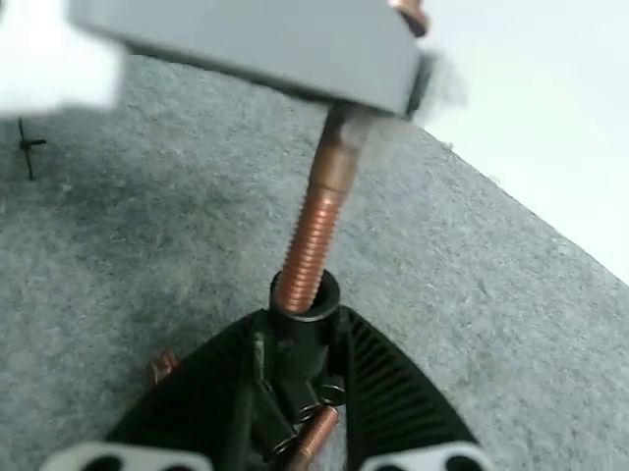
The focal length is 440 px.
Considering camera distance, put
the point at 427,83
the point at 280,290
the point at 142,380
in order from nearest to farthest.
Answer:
the point at 427,83 → the point at 280,290 → the point at 142,380

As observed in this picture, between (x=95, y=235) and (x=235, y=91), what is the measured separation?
22.4cm

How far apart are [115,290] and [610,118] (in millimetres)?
408

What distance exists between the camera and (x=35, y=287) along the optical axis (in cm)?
20.7

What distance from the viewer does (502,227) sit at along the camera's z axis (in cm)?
40.8

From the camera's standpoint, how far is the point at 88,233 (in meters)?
0.239

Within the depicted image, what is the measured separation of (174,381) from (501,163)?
0.436 m

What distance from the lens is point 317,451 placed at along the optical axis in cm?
19.6

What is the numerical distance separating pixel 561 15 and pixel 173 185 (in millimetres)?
359

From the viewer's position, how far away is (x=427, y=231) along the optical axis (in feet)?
1.177

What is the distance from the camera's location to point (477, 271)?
0.343 meters

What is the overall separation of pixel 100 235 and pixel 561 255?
0.376m

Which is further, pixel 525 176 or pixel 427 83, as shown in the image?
pixel 525 176

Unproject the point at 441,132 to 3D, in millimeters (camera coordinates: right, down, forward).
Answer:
(128, -115, 492)

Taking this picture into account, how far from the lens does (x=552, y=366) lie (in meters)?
0.294

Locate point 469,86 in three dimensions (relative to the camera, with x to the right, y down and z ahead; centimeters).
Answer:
(14.7, -15.4, 45.9)

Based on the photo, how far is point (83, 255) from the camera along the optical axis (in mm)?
228

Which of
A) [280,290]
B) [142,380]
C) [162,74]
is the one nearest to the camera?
[280,290]

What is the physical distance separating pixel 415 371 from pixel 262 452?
112 millimetres

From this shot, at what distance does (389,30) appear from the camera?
0.071 meters

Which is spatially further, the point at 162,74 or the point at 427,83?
the point at 162,74

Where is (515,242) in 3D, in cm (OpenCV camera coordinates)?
(16.8, 0.6, 39.6)

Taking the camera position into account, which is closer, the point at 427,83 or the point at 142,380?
the point at 427,83
